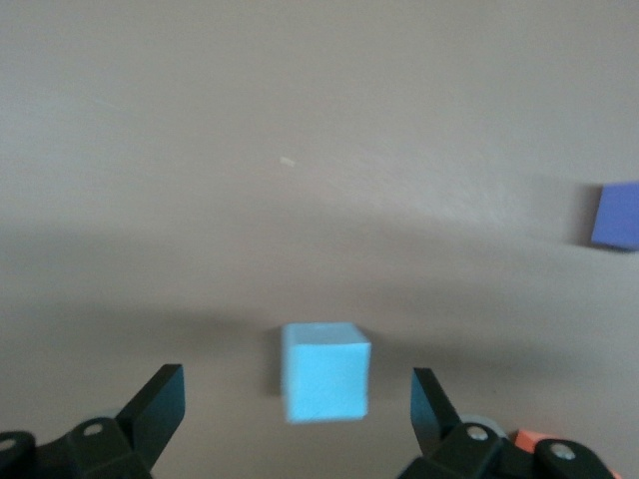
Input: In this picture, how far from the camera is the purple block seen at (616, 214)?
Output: Depth: 0.36 m.
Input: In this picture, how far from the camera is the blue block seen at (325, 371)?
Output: Depth: 0.28 m.
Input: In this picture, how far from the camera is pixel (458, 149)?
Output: Depth: 0.35 m.
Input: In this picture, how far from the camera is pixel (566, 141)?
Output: Depth: 0.37 m.
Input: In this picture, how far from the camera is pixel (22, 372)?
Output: Depth: 0.31 m.
